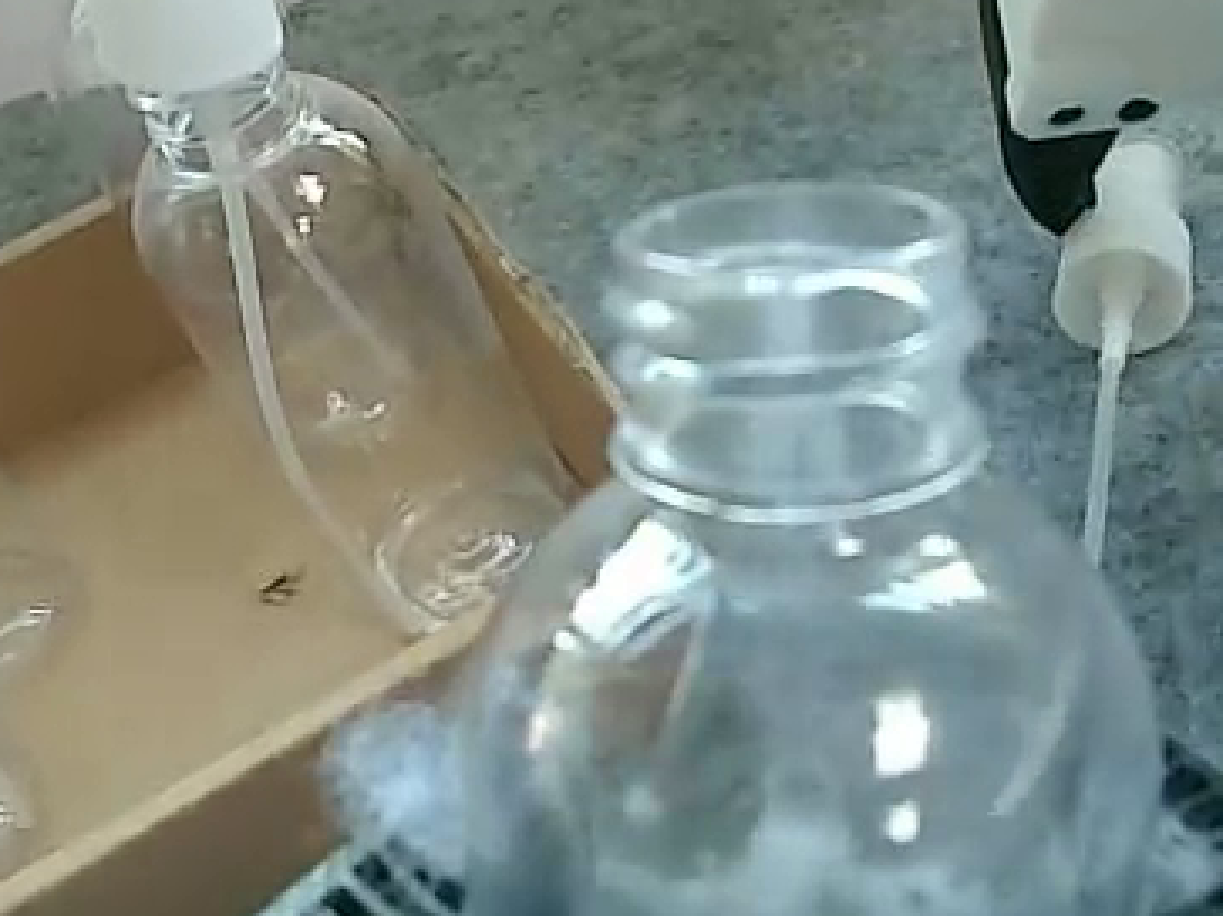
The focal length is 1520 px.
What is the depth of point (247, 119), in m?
0.191
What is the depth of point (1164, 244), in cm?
25.8
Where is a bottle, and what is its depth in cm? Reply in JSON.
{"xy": [294, 237], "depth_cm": 20.2}
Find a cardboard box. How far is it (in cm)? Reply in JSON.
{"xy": [183, 708], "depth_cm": 26.3}
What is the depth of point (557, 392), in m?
0.252
